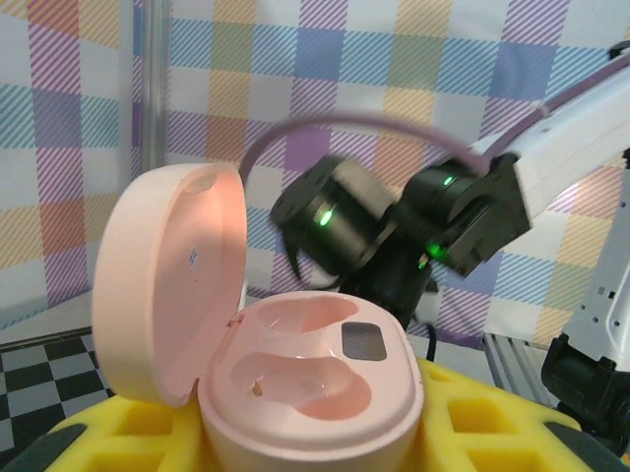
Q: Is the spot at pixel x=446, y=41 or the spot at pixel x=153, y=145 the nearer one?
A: the spot at pixel x=446, y=41
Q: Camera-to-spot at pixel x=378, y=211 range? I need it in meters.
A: 0.255 m
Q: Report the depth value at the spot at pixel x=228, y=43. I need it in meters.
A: 0.753 m
